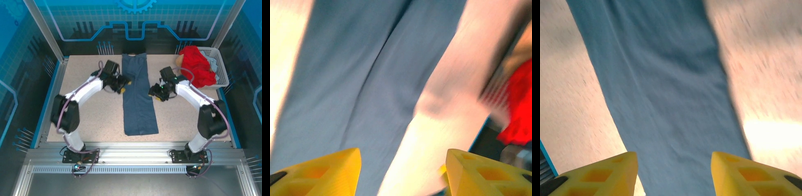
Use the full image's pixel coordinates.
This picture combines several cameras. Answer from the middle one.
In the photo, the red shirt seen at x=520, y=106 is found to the right of the gripper.
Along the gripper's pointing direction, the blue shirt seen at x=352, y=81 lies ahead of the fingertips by 119 mm.
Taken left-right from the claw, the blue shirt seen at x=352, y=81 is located 65 mm to the left.
